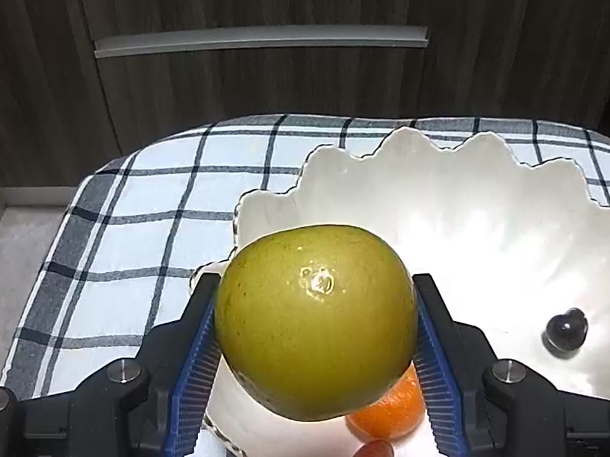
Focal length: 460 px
> the large yellow-green fruit at pixel x=313, y=305, width
Best guess: 0.042m.
> The white scalloped bowl at pixel x=517, y=244 or the blueberry at pixel x=563, y=335: which one is farther away from the camera?
The white scalloped bowl, I'd say.
> Now find how far the white scalloped bowl at pixel x=517, y=244 is from the cloth at pixel x=152, y=217.
About 0.270m, straight-line.
